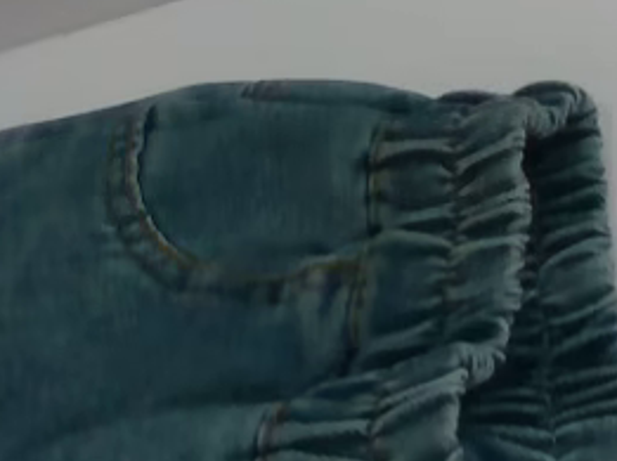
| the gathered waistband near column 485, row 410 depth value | 0.302 m |
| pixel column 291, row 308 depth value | 0.342 m |
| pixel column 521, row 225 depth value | 0.320 m |
